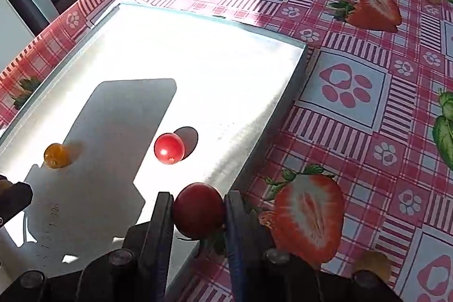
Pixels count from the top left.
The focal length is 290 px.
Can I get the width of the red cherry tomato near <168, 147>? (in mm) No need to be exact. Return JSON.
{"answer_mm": 21}
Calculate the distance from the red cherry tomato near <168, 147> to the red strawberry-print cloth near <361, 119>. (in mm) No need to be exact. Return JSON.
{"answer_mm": 147}
